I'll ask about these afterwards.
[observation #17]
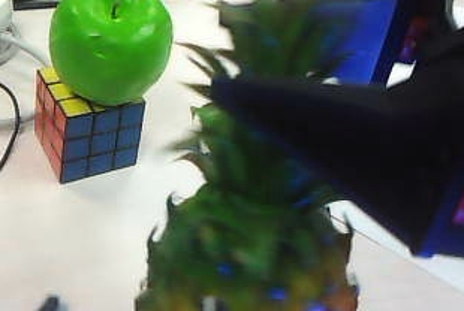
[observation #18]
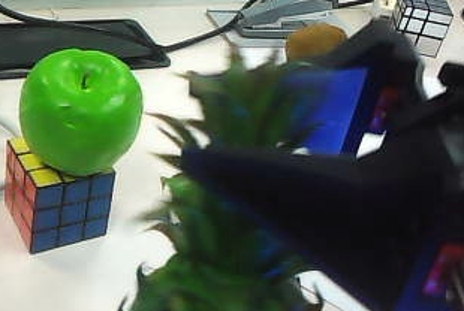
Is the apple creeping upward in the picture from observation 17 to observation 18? No
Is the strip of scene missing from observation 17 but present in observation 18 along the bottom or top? Top
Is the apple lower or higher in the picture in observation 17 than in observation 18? Higher
